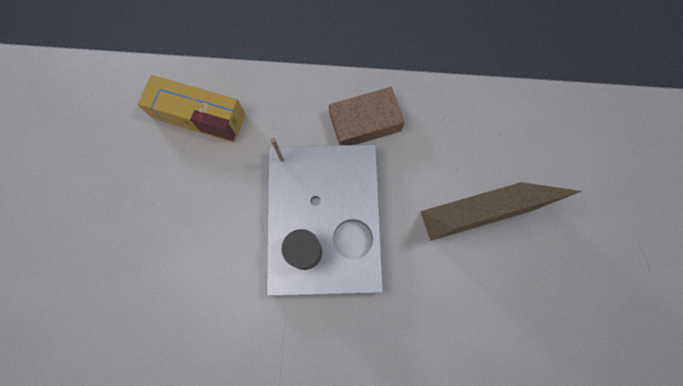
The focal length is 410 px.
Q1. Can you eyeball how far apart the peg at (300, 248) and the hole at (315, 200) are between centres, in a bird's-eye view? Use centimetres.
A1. 5.0 centimeters

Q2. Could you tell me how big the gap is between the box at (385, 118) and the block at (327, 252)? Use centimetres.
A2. 0.3 centimeters

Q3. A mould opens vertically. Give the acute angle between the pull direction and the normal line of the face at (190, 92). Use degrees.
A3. 0°

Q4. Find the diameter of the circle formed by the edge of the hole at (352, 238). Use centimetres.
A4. 3.8 centimeters

